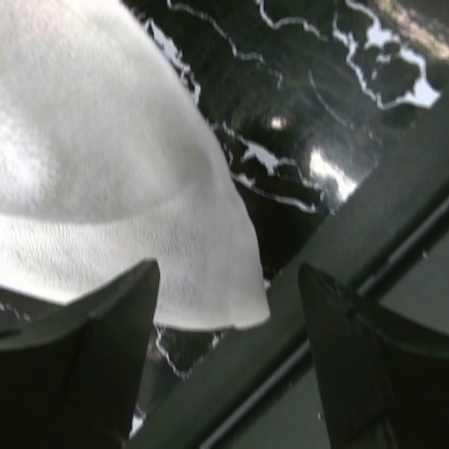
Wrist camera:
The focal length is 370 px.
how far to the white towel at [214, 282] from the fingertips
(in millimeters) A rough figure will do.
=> 13
